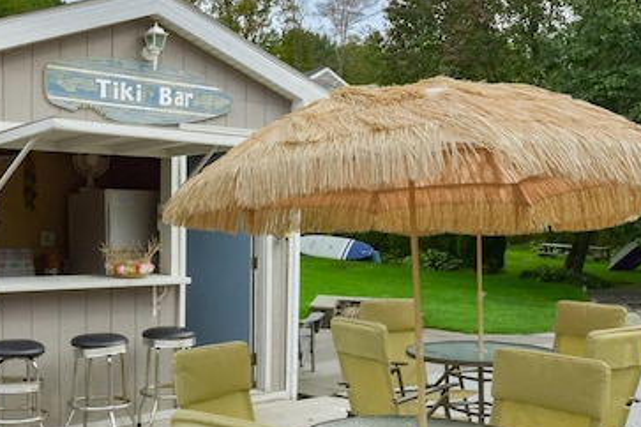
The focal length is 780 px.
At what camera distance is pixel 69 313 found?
17.5ft

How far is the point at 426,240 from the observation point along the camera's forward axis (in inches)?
894

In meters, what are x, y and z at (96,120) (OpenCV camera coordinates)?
(-1.58, -0.66, 5.44)

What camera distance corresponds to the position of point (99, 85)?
5.45 m

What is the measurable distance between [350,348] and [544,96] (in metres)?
1.91

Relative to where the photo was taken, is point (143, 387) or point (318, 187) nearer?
point (318, 187)

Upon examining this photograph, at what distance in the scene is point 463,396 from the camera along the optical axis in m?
5.28

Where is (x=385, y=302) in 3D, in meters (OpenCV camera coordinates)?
(0.47, 0.65, 5.77)

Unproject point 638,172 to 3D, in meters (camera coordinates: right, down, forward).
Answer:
(0.98, -0.12, 2.57)

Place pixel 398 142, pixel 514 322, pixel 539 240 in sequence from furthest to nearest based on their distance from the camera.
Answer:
pixel 539 240, pixel 514 322, pixel 398 142

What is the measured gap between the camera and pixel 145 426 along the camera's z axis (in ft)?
18.4

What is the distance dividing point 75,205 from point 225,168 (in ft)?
15.2

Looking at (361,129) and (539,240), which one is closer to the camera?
(361,129)

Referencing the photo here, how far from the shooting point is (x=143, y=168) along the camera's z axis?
7183 mm

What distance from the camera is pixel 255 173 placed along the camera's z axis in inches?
102

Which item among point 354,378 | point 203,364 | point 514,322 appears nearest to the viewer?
point 203,364

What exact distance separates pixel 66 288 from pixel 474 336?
731cm

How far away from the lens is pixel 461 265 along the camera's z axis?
67.5ft

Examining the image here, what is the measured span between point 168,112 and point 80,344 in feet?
6.23

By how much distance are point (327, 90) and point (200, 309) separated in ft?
7.26

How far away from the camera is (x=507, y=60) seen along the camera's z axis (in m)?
20.2

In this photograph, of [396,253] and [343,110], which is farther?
[396,253]

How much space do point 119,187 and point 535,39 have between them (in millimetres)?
14117
